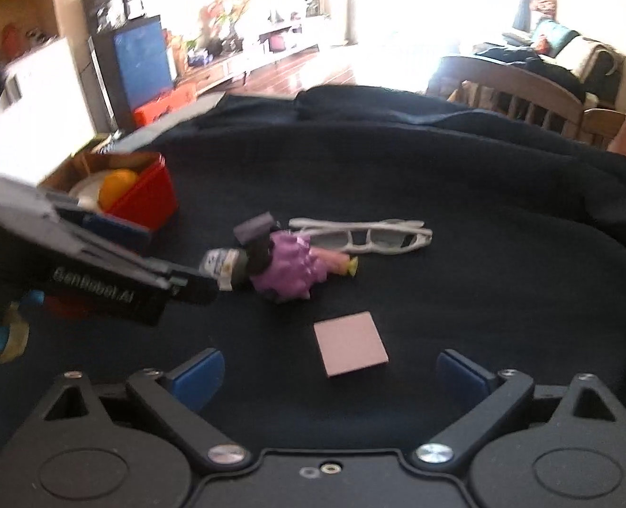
Work out how far the toy @ column 287, row 270 is from the camera's viewpoint. -> Approximately 24.2 cm
For this image, determine the depth of the pink block @ column 349, row 343. -> Approximately 23.1 cm
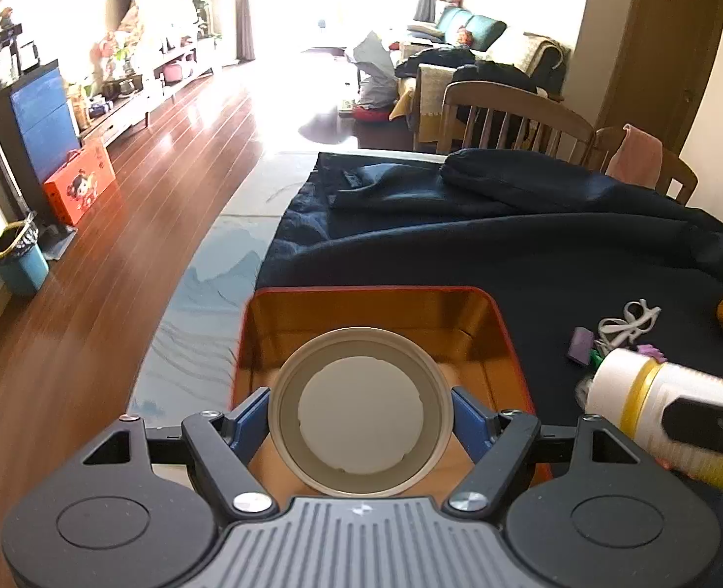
Work out how far the seemingly empty red tin @ column 501, row 333 is from the camera's viewpoint. -> Approximately 24.8 cm
For this image, determine the depth of the round lid @ column 360, row 414. -> Approximately 13.7 cm
